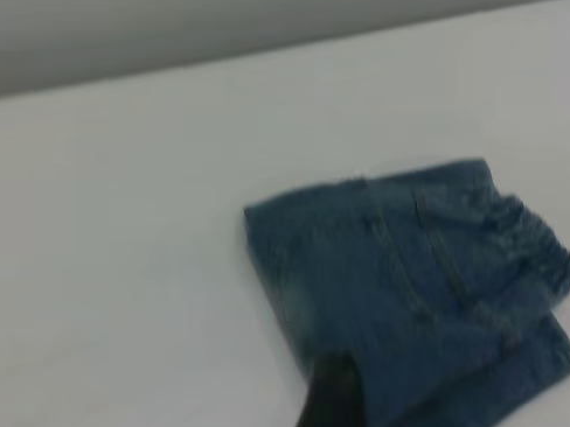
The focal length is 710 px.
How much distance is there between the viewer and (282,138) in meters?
0.77

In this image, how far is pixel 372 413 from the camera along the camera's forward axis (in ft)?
1.82

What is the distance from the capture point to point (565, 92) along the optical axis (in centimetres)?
86.7

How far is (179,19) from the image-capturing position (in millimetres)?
853

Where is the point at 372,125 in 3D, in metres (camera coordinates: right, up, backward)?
(0.096, 0.097, -0.799)

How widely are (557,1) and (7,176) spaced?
0.74 metres

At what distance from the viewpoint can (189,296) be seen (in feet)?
2.06

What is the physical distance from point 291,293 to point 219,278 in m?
0.07

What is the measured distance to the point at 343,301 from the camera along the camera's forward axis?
0.61m

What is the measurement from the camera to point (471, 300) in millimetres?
616

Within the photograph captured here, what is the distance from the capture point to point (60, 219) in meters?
0.66

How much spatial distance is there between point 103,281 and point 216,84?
287 mm

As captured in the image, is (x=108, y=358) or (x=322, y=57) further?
(x=322, y=57)

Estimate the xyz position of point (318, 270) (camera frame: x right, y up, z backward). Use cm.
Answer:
(2.9, -5.0, -63.0)

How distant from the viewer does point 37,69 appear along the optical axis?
2.705 ft

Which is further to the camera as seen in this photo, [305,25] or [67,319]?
[305,25]

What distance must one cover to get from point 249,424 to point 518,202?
34.2 centimetres

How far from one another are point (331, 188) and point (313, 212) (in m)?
0.04

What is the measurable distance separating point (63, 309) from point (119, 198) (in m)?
0.13

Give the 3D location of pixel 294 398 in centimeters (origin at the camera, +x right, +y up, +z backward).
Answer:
(0.8, -15.1, -57.7)
